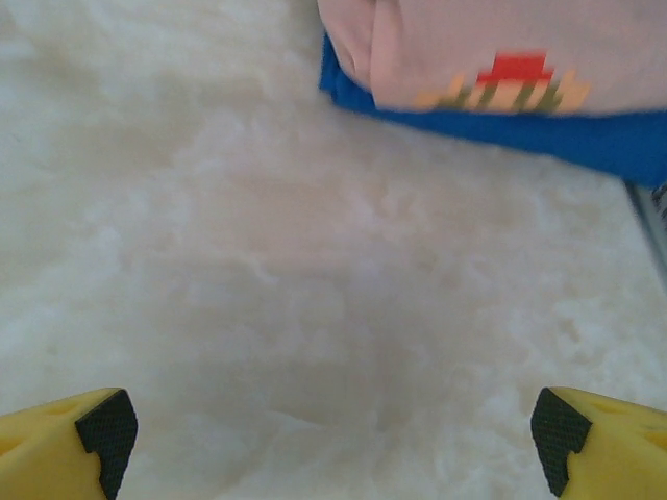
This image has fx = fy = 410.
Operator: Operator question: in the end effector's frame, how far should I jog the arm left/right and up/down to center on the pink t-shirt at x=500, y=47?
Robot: right by 7.6 centimetres and up by 7.7 centimetres
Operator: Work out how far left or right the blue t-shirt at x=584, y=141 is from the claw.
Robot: right by 14.7 centimetres
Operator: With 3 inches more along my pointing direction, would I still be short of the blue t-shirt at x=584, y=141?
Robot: yes
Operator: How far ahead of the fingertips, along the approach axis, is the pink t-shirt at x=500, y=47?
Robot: 13.9 centimetres
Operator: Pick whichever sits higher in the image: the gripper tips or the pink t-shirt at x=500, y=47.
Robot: the pink t-shirt at x=500, y=47
